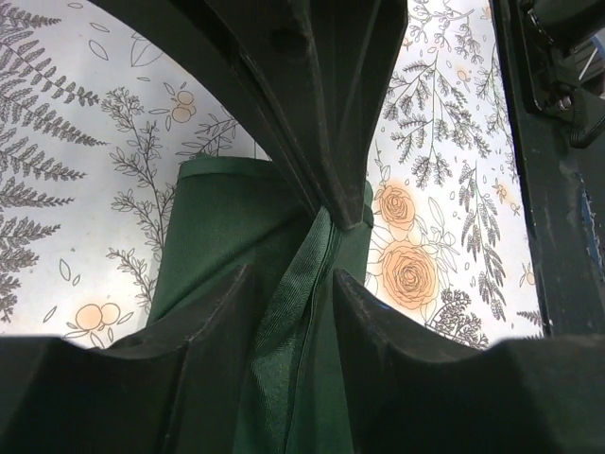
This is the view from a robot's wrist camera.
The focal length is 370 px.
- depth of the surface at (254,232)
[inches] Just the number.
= 6.1
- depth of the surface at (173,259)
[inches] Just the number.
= 6.0
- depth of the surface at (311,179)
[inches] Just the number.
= 4.9
